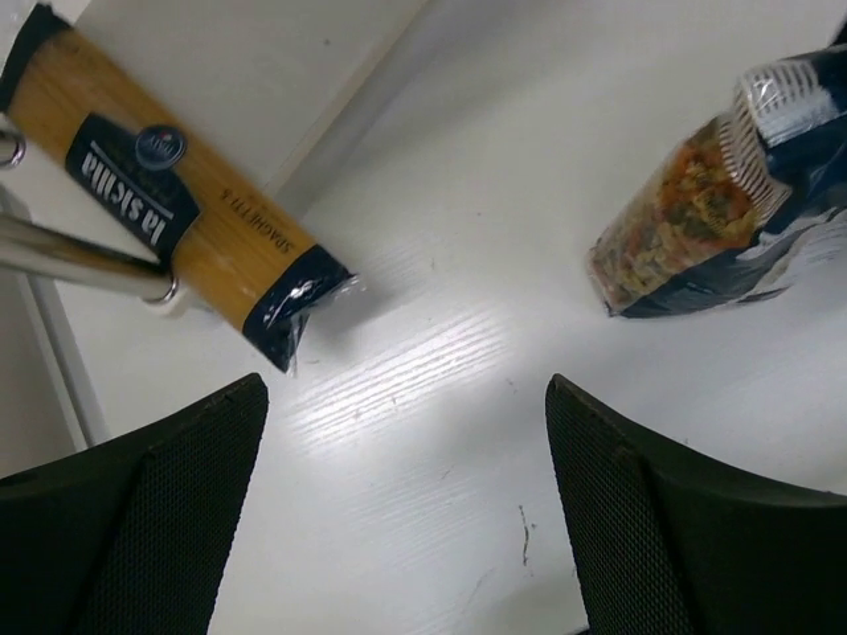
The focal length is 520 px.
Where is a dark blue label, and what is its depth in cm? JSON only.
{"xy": [146, 195], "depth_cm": 31.3}
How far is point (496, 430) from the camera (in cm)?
36.7
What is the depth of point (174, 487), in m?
0.095
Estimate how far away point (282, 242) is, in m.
0.304
